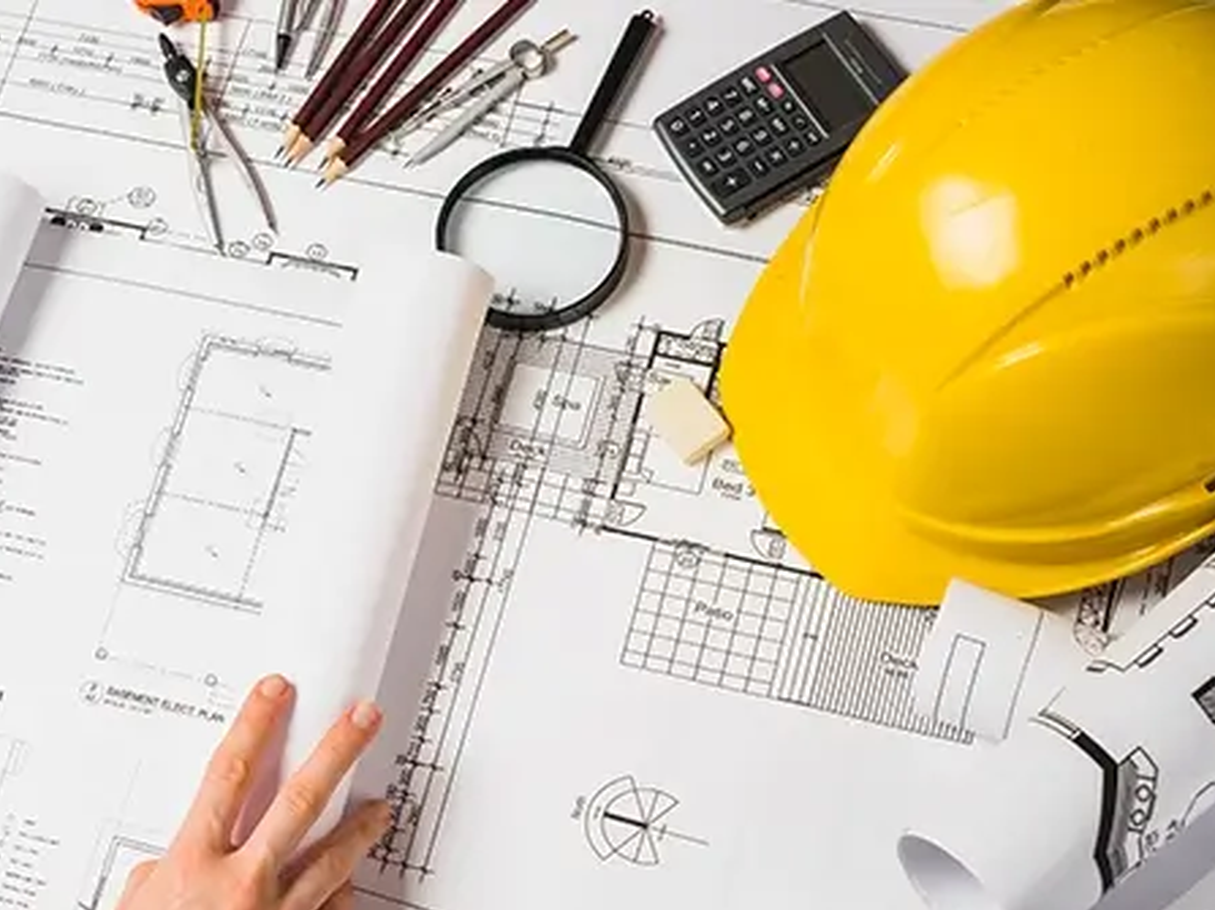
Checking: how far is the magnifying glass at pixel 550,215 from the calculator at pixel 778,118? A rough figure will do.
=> 0.12 m.
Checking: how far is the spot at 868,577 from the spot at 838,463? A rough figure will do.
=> 0.06 m.
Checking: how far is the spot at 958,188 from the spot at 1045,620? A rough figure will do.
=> 0.21 m.
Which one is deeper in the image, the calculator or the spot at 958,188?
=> The calculator.
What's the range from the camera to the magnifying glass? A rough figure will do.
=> 1.27 m.
